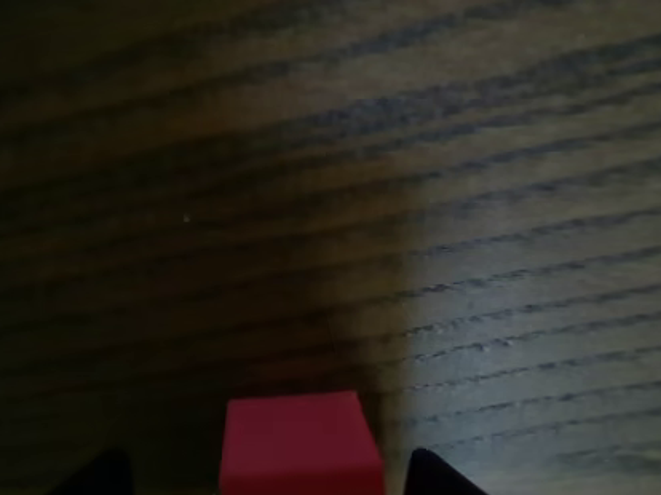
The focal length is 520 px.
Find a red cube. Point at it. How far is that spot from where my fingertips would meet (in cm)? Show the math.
Where the fingertips would meet: at (263, 480), depth: about 9.6 cm
Red cube: at (302, 463), depth: about 8.1 cm
Forward = object depth - fingertip depth = 8.1 - 9.6 = -1.5 cm
Right of the fingertips: about 0.6 cm
Down from the fingertips: about -0.8 cm
Distance = sqrt(forward^2 + right^2 + down^2) = sqrt((-1.5)^2 + 0.6^2 + (-0.8)^2) = 1.8 cm
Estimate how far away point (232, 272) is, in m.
0.098
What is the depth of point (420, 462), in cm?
9.0
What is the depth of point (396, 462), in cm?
10.8
